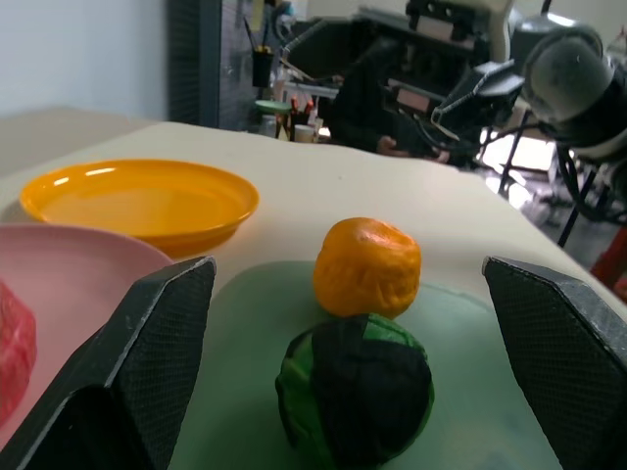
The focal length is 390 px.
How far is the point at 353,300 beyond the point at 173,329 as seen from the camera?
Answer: 14.8 cm.
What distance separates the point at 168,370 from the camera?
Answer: 7.1 cm.
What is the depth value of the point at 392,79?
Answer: 21.9 cm.
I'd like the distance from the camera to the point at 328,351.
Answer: 14.3 cm.
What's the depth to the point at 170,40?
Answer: 104.5 cm.
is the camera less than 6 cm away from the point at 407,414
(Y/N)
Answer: N.
